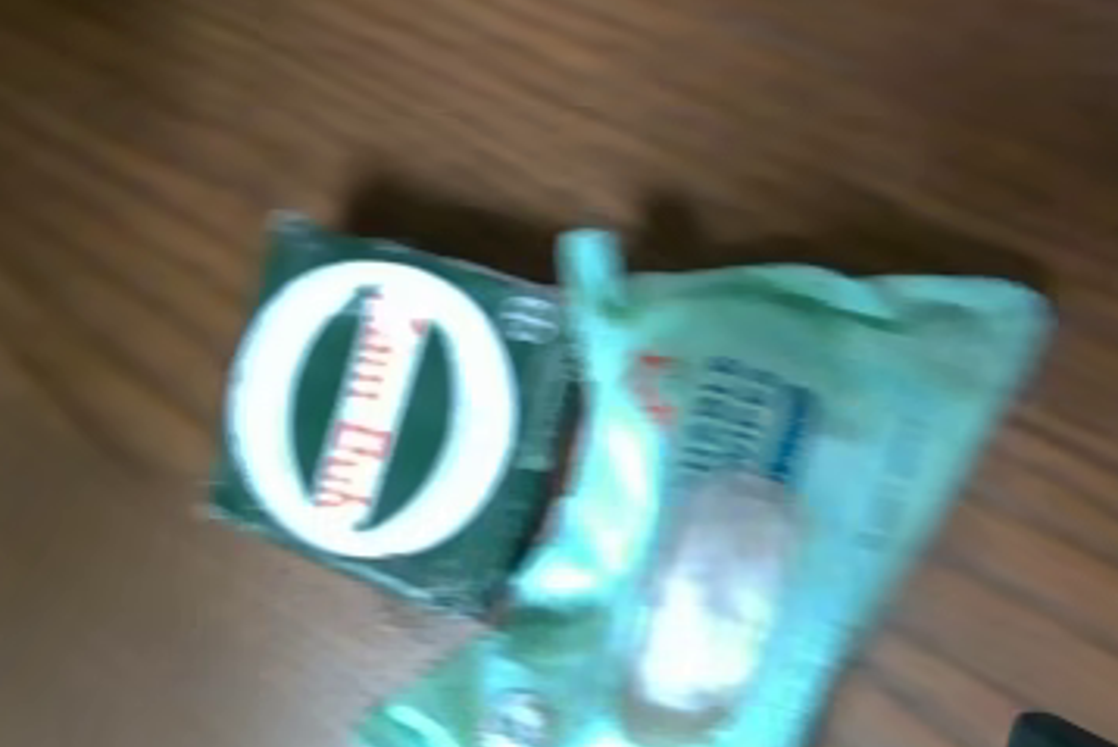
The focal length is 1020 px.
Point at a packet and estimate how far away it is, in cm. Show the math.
Position in the image: (401, 373)
Edge pixels: (232, 374), (554, 464)
Apparent size = sqrt((554 - 232)^2 + (464 - 374)^2) = 334 px
Actual size: about 6.6 cm
Depth = focal length * actual size / apparent size = 1020 * 6.6 / 334 = 20.2 cm
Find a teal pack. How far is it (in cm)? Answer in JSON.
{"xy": [794, 389], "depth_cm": 15.7}
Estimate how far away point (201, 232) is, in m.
0.233
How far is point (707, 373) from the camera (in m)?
0.159
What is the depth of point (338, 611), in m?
0.223
